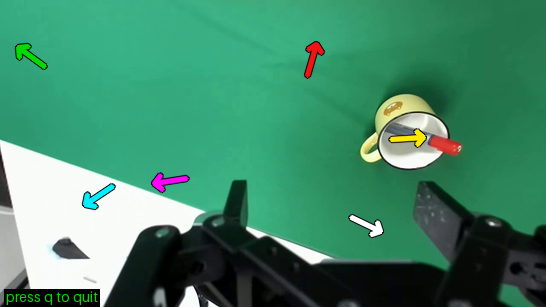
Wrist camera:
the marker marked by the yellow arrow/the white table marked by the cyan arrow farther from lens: white table
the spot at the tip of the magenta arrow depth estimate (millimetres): 706
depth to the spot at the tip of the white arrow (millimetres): 673
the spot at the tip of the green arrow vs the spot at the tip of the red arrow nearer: spot at the tip of the red arrow
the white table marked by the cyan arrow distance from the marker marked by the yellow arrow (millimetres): 789
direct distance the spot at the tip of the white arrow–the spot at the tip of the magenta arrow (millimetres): 510
